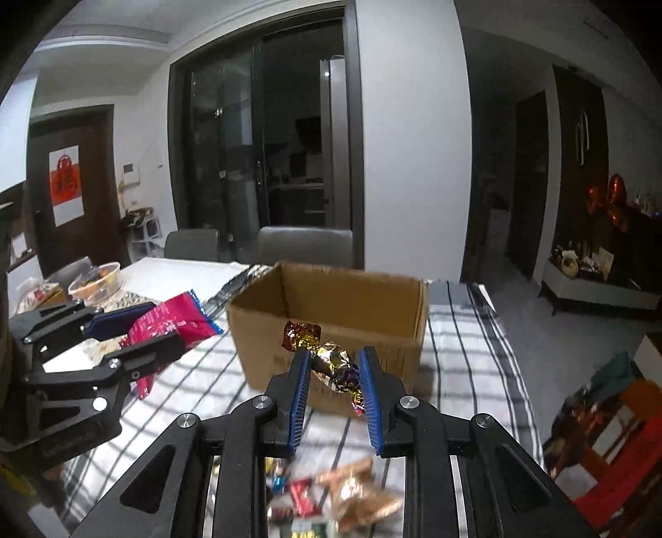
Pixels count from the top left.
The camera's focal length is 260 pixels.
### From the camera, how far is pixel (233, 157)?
Close to 158.8 cm.

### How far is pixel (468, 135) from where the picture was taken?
Around 104.8 cm.

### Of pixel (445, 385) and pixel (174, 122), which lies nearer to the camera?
Pixel (445, 385) is closer.

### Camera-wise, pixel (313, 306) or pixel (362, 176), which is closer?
Should be pixel (313, 306).

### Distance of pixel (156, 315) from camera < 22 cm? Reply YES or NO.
YES

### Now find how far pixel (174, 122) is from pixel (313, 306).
Around 213.1 cm.

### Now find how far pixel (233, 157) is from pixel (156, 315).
Best guess: 183.9 cm.

